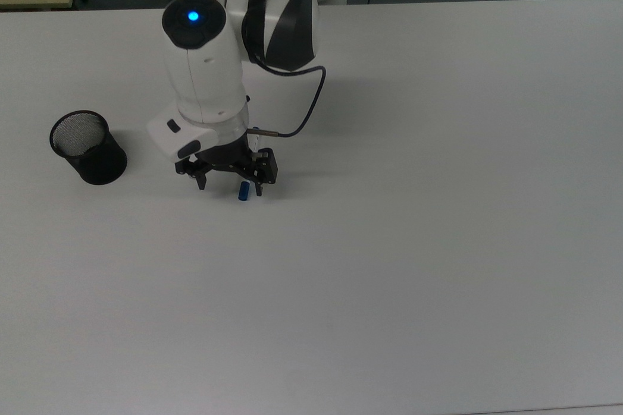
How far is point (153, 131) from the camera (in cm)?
66.9
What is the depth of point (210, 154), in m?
0.72
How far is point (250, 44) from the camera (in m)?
0.65
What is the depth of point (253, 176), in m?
0.81
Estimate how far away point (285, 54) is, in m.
0.65
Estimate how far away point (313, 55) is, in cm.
67.8
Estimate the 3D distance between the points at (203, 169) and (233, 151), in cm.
8.9
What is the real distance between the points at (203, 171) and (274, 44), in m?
0.25
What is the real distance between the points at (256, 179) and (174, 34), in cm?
29.5
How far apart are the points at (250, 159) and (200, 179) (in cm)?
11.0
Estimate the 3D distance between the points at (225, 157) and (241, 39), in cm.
16.7
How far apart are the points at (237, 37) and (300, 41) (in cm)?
8.2
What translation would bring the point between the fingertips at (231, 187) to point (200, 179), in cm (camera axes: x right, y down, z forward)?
-4.2, -1.1, -3.0
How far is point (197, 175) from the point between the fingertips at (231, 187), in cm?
6.3
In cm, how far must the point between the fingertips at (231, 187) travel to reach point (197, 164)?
6.7
